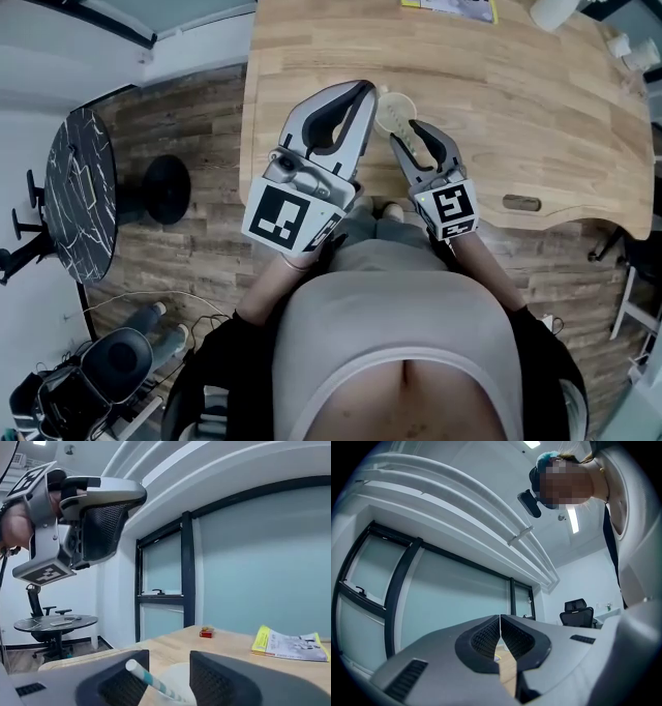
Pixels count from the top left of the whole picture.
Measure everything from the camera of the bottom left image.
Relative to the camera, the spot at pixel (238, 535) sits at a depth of 0.88 m.
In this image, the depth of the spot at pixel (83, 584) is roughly 2.11 m.
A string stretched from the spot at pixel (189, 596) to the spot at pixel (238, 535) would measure 0.64 m.
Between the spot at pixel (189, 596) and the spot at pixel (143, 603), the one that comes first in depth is the spot at pixel (189, 596).
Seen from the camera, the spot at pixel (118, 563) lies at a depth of 1.60 m.
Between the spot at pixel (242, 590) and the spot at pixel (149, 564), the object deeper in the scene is the spot at pixel (149, 564).
